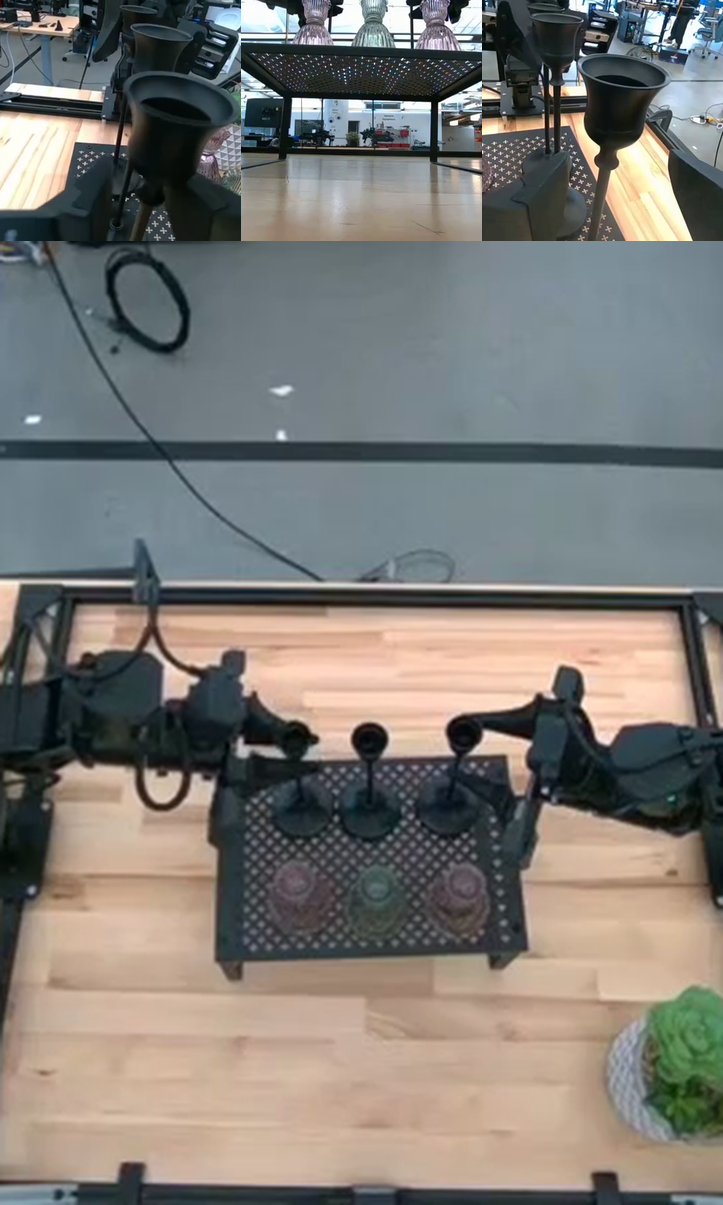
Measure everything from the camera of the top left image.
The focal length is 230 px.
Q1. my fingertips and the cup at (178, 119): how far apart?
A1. ~5.1cm.

